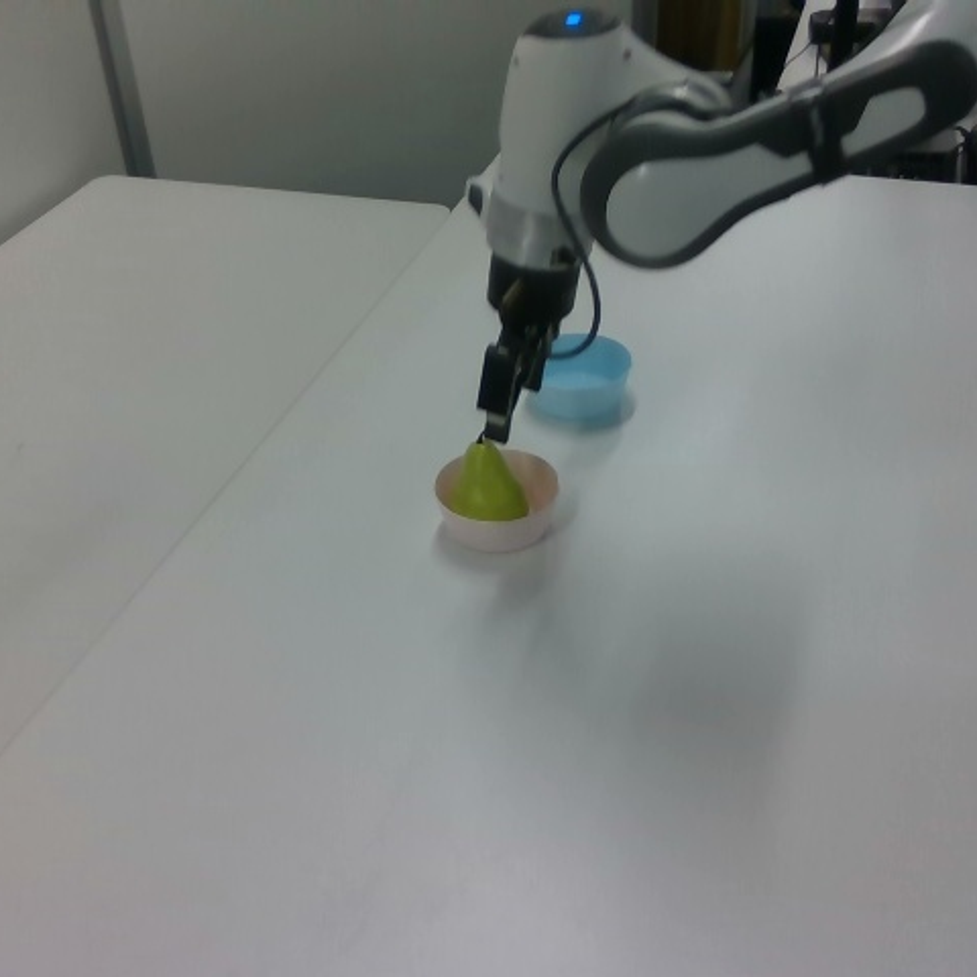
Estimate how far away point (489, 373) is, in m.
1.018
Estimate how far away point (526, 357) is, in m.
1.048
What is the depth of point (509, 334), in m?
1.031
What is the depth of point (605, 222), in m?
0.856
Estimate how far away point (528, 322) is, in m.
1.017
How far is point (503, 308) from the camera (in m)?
1.019
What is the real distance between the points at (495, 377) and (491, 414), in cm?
4.9
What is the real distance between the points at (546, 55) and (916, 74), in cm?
25.1
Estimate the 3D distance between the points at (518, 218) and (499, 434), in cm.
19.5
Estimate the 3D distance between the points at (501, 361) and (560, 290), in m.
0.074
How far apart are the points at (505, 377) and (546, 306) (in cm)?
6.6
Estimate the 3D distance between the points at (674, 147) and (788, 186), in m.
0.080
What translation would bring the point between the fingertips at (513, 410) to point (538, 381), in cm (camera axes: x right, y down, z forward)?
2.4, -2.8, 2.5
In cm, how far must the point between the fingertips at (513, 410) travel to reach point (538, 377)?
4.6
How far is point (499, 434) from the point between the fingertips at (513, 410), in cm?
5.8
